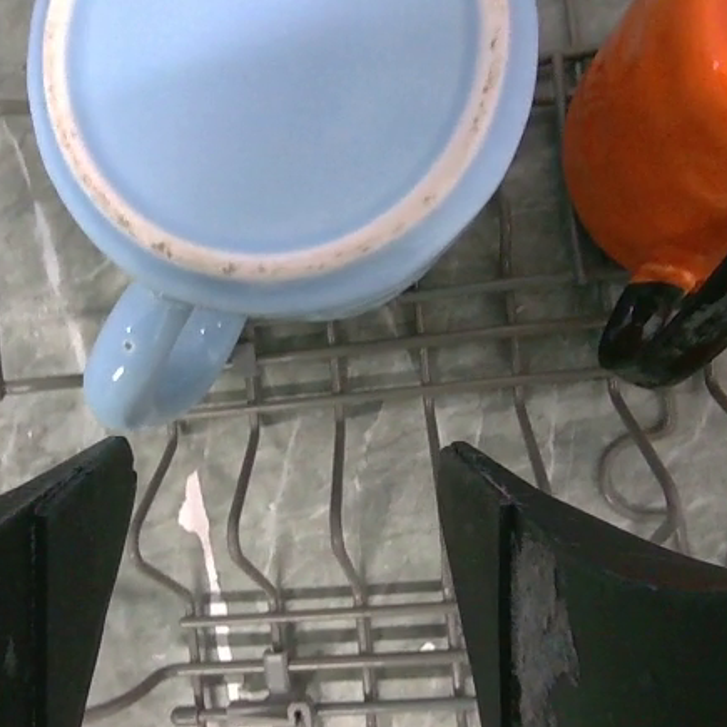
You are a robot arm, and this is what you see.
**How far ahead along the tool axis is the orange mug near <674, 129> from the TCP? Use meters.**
0.041 meters

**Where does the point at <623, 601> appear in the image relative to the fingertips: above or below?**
below

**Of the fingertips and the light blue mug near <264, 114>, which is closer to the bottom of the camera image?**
the fingertips

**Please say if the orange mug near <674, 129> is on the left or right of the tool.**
right

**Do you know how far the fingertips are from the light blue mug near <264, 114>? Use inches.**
2.8 inches

